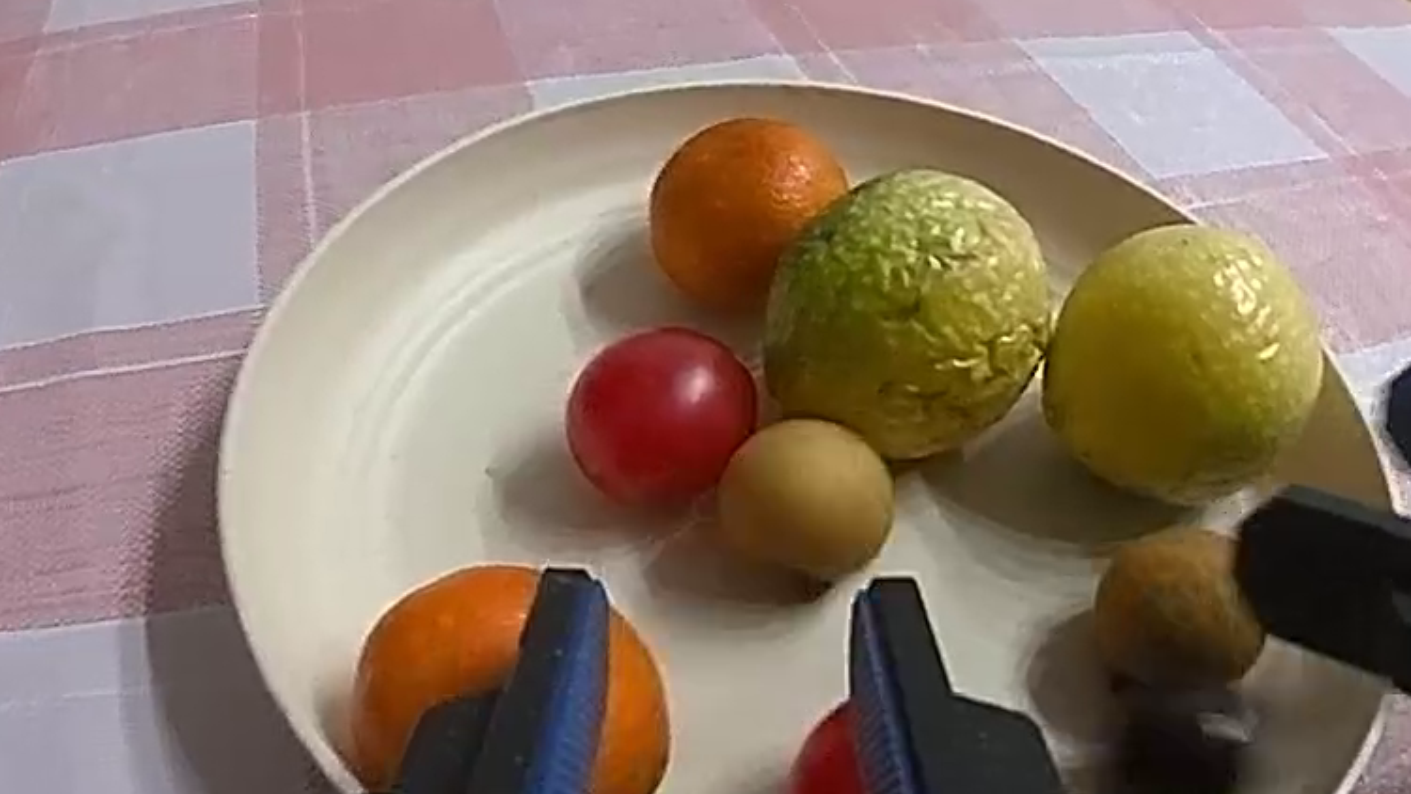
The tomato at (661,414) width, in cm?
3.3
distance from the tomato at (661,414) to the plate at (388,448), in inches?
2.4
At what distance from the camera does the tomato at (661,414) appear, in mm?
216
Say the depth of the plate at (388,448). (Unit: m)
0.231
